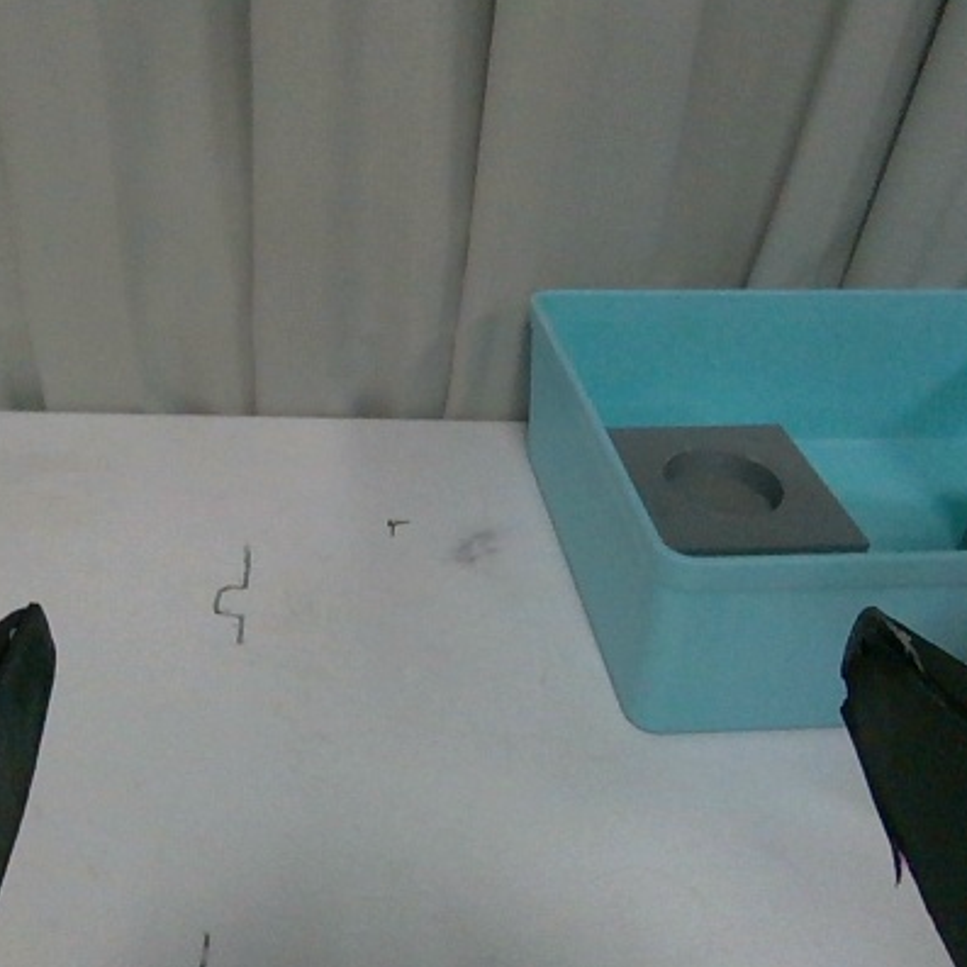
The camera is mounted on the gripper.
**Question:** Is the round-recess cube @ (736,488) to the gripper's left or to its right?
**Answer:** right

**Question:** how far ahead along the gripper direction is the round-recess cube @ (736,488)
I need it in mm. Just the number.
**Answer:** 282

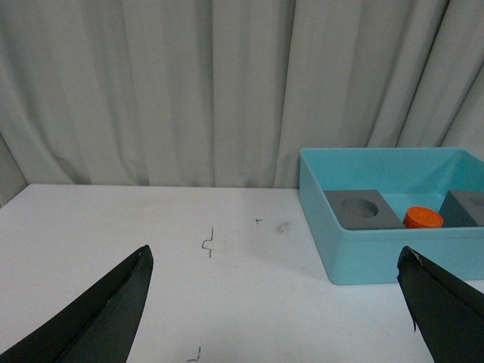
**Question:** Is the box @ (363,253) to the gripper's left or to its right?
**Answer:** right

**Question:** how far ahead along the gripper direction is the box @ (363,253)
I need it in mm. Just the number.
**Answer:** 201

